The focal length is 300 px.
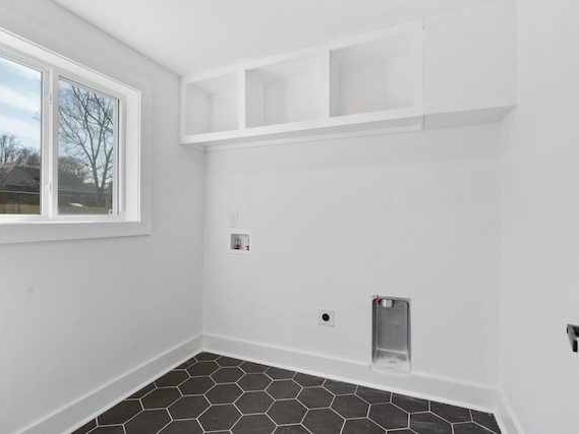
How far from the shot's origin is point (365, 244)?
6.79 ft

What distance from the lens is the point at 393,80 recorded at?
199 cm

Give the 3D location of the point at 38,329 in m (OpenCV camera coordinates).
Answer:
(-1.28, 0.58, 1.57)

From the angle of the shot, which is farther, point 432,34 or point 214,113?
point 214,113

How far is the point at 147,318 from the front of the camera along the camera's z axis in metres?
2.16

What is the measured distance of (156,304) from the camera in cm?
223

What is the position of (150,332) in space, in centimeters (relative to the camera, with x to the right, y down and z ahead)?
(-100, 84, 218)

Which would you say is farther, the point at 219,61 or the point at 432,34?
the point at 219,61

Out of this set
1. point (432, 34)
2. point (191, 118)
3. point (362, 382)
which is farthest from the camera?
point (191, 118)

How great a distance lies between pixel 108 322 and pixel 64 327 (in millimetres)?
253

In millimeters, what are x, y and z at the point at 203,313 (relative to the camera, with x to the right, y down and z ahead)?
(-759, 855, 2662)

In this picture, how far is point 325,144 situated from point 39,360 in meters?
2.08

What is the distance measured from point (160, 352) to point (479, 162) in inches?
101

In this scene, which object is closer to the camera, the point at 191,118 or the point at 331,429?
the point at 331,429

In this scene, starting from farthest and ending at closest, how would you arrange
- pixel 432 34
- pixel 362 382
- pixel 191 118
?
1. pixel 191 118
2. pixel 362 382
3. pixel 432 34

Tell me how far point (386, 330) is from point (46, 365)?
2.03m

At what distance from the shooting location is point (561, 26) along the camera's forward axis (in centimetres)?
104

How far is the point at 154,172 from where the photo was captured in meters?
2.20

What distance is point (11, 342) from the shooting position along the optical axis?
4.82 ft

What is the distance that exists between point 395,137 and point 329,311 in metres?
1.32

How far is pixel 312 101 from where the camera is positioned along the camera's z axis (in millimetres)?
2231

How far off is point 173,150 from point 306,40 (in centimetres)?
127

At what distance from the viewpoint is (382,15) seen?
65.3 inches
